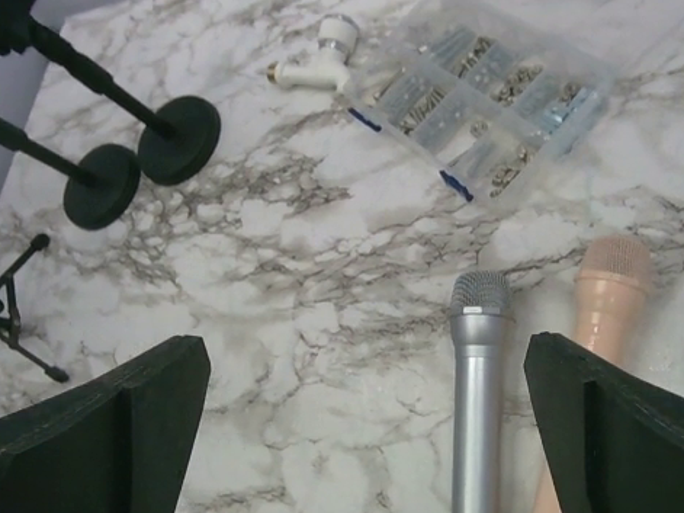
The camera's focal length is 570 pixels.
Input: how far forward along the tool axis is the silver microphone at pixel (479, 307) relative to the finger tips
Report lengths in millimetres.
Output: 155 millimetres.
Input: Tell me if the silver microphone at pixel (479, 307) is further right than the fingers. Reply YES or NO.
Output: YES.
